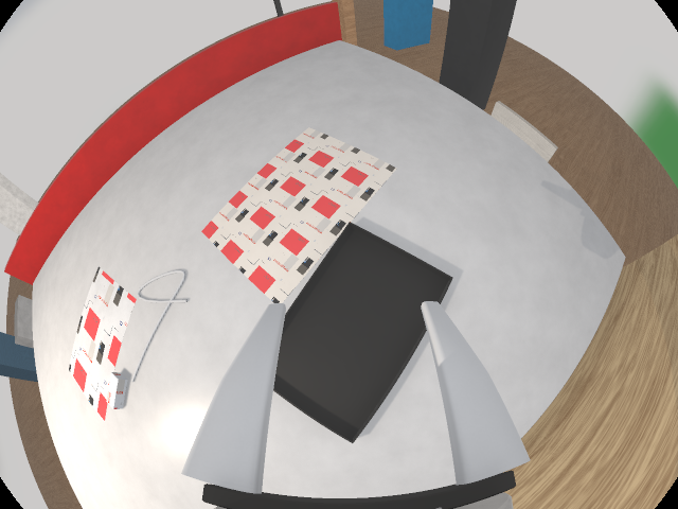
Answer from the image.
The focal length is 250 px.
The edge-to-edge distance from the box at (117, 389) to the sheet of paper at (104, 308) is 0.023m.
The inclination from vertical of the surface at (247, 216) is 90 degrees.
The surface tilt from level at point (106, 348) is 0 degrees.
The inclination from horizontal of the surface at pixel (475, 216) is 0 degrees.
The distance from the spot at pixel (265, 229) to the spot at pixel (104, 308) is 0.424m.
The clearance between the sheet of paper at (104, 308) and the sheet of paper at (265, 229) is 0.194m.
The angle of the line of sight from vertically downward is 23 degrees.
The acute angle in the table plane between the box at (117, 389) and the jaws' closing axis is 74 degrees.
